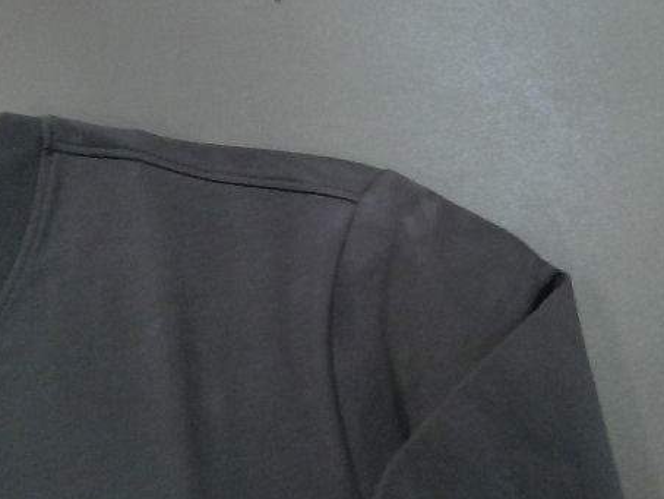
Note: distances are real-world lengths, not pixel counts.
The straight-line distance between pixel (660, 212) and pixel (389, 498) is 12.7 cm.
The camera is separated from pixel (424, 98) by 25.0 cm.
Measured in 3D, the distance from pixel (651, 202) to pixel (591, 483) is 9.4 cm.
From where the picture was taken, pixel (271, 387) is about 22.2 cm away.
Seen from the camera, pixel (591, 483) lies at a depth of 18.7 cm.
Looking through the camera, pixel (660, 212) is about 22.1 cm away.
